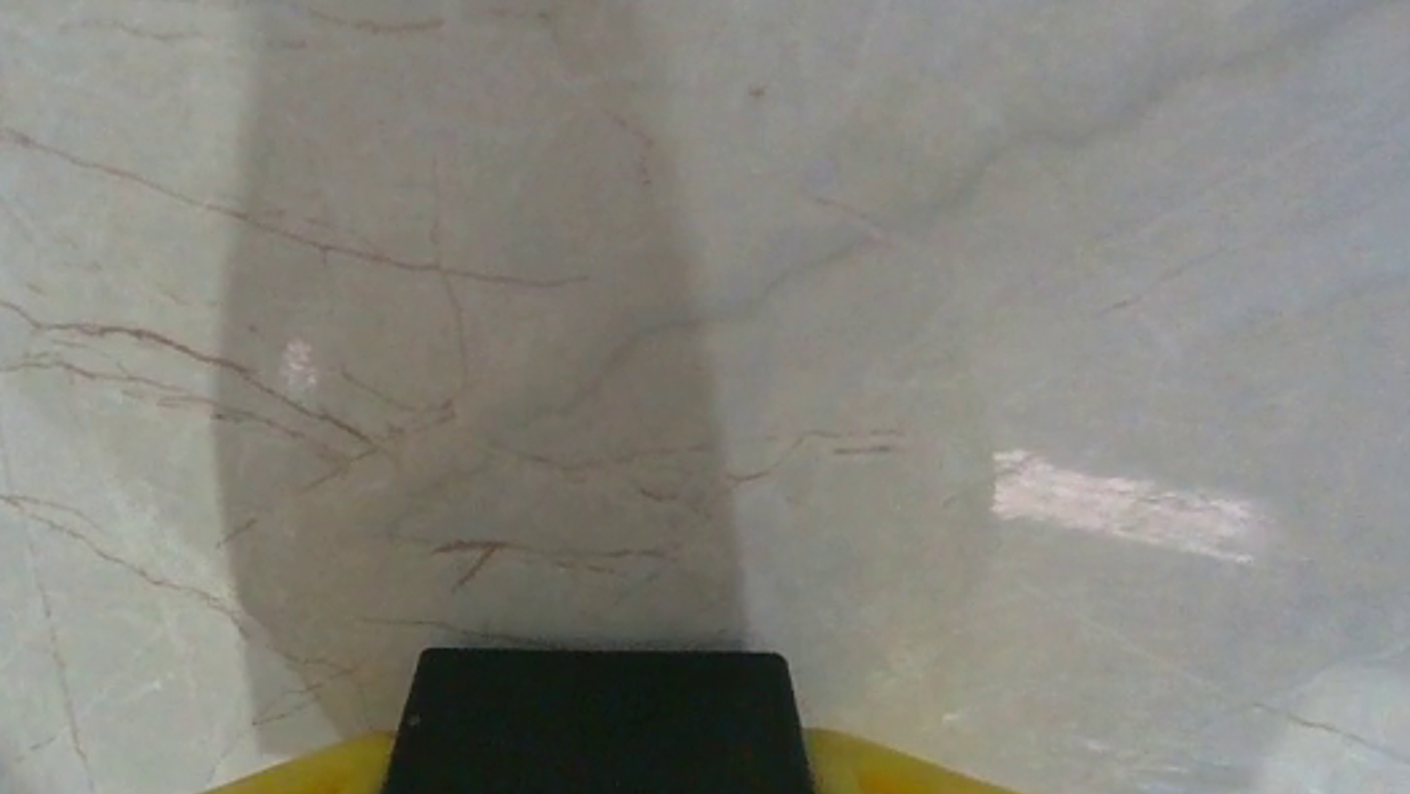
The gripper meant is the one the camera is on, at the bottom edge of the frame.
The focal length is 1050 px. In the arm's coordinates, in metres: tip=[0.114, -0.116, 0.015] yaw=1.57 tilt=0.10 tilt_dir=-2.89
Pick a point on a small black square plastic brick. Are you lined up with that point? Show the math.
Small black square plastic brick: at (598, 752)
Where the gripper would land: (596, 791)
Gap right in the picture ~ 0.000 m
Gap up in the picture ~ 0.013 m
Picture right, in the arm's axes = (cos(yaw), sin(yaw)) = (cos(1.57), sin(1.57)) = (0.001, 1.000)
Picture up, in the arm's axes = (-sin(yaw), cos(yaw)) = (-1.000, 0.001)
Move = gap right * picture right + gap up * picture up = 0.000 * (0.001, 1.000) + 0.013 * (-1.000, 0.001) = (-0.013, 0.000) m
New position = tip + move = (0.114, -0.116) + (-0.013, 0.000) = (0.101, -0.116) m
Distance to move = sqrt((-0.013)**2 + 0.000**2) = 0.013 m
Lined up (within 0.02 m)? 0.013 < 0.02, so yes
